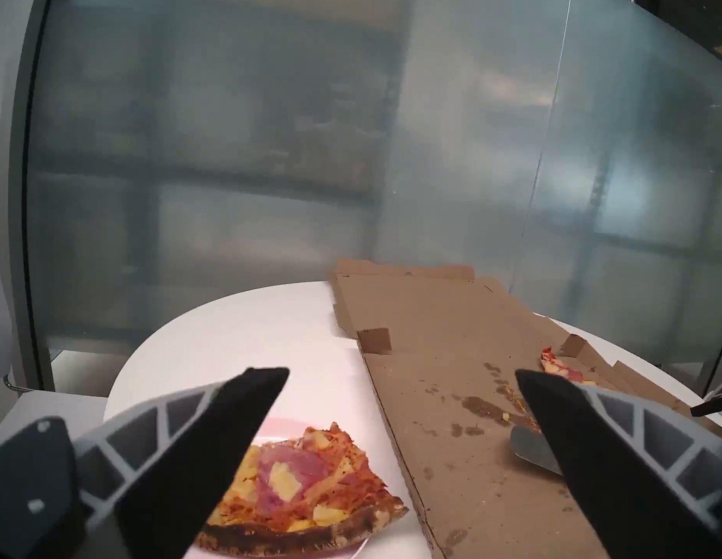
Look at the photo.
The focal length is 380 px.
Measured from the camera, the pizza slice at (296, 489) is 28.9cm away.
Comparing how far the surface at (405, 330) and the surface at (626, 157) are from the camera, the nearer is the surface at (405, 330).
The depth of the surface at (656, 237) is 117.5cm.
